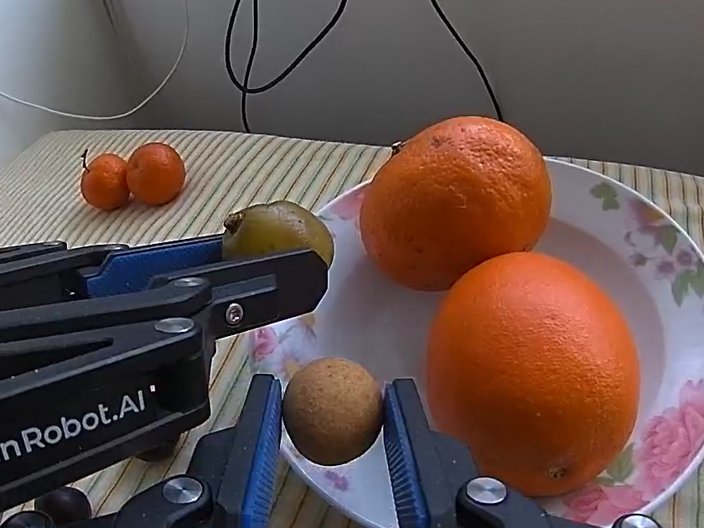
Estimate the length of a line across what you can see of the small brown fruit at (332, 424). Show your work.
Physical span ≈ 2.6 cm
Edge pixels: (332, 358), (332, 467)
Apparent span = 467 - 358 = 109 px
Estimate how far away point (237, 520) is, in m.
0.07
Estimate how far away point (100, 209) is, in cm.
32.7
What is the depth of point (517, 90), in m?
0.40
